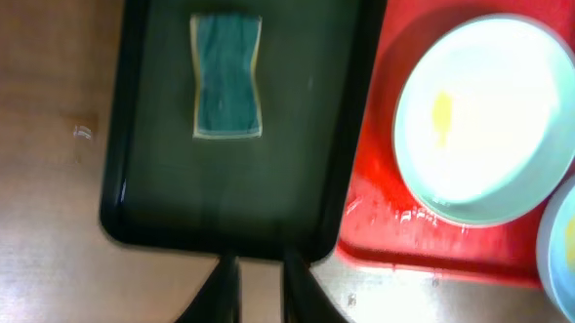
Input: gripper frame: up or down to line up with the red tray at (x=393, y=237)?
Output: You'd move down.
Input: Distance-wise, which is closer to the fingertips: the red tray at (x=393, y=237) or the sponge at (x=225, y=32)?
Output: That would be the sponge.
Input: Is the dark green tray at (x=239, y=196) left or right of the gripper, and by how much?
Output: Looks like 2.0 centimeters left.
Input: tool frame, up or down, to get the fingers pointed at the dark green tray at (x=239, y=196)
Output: Move down.
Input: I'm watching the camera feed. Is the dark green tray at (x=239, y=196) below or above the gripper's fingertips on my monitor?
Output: In the picture, the dark green tray at (x=239, y=196) is above the gripper's fingertips.
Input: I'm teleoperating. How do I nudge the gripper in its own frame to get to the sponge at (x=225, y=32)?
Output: Move the gripper 2.8 centimeters left, 4.8 centimeters up and 18.2 centimeters forward.
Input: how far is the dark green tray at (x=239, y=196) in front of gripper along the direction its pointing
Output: 16.6 centimeters along the approach axis.
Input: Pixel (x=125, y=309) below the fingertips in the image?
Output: Yes.
